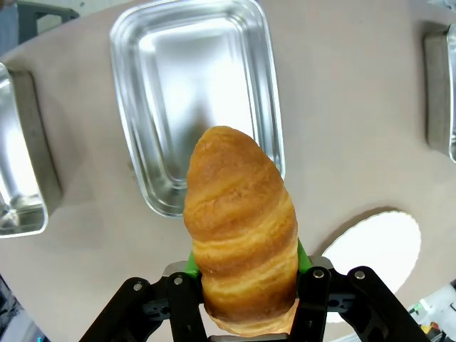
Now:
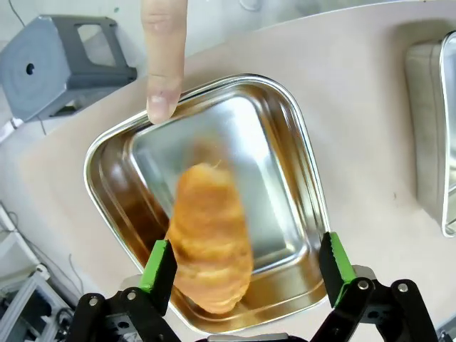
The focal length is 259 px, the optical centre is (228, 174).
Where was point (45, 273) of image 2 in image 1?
out of view
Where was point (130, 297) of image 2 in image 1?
on the gripper
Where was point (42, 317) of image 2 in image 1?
out of view
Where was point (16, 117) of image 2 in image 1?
out of view
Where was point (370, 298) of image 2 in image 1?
on the gripper
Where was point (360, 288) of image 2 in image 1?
on the gripper
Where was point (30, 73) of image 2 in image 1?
out of view
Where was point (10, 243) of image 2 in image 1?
out of view
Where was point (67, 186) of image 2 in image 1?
out of view
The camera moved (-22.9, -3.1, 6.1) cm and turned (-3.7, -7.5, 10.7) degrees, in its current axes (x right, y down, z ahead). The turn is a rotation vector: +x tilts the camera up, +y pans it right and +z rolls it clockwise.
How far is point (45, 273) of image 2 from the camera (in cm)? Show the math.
Same point in image 1: out of view, so can't triangulate
Depth by eye ≈ 132.0 cm
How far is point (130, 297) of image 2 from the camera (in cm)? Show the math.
Same point in image 1: it moves with the camera, so can't triangulate
Depth by eye ≈ 9.1 cm
